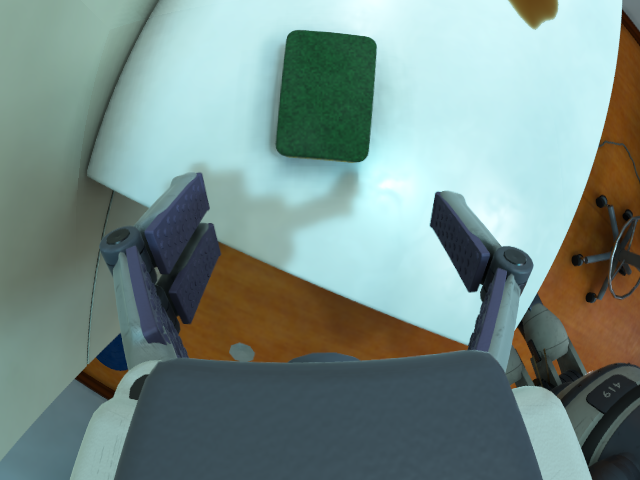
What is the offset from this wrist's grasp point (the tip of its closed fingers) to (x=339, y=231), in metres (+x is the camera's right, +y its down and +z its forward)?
(0.015, 0.002, 0.121)

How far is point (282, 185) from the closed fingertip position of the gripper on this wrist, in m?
0.120

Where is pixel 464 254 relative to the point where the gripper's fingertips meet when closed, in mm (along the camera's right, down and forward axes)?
(52, 14, -26)

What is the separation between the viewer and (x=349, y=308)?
1.163 m

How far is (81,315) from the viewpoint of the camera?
0.314 metres

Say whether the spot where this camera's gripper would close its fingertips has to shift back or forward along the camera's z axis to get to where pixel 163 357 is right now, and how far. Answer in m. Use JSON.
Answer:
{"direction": "back", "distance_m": 0.077}

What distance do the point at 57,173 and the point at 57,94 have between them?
0.071m

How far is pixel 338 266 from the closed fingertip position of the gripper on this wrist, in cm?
13.2

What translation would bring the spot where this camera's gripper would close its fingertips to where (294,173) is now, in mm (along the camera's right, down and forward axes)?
(-21, -44, 109)

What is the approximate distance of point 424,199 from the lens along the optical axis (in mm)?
248

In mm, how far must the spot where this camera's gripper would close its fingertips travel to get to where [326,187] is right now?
117

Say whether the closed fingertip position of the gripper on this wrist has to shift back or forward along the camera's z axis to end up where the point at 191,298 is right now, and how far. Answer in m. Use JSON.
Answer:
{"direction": "back", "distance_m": 0.019}

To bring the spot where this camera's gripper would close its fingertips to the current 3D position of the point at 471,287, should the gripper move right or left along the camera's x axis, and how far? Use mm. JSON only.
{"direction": "right", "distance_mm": 54}

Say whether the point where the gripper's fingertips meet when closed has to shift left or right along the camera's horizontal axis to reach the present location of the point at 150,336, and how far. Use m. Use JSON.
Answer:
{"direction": "left", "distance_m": 0.036}

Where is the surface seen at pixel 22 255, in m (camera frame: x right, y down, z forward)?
(-0.255, 0.013, 0.179)

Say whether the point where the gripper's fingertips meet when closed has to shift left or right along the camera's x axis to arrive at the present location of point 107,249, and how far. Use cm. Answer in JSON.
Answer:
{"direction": "left", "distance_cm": 6.5}

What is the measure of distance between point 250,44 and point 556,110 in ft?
0.967

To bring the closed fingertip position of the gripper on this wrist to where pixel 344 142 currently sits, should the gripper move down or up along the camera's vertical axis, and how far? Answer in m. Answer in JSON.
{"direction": "up", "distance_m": 0.058}

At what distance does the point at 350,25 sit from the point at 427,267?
21.8 centimetres

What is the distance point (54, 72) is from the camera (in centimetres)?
14.1
